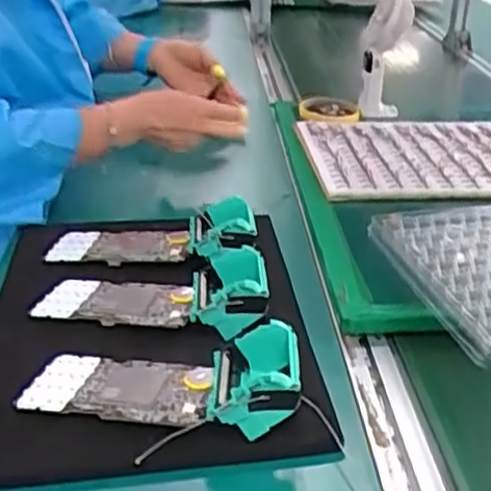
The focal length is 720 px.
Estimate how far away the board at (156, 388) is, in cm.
48.8
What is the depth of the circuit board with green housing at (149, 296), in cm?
59.8
